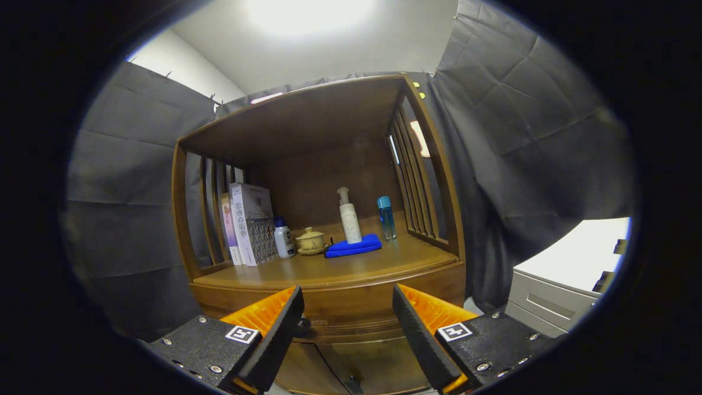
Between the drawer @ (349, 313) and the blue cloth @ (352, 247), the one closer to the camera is the drawer.
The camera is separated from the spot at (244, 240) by 0.439 m.
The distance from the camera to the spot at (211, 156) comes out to 0.461 m.
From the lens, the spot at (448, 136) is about 1.107 m away.
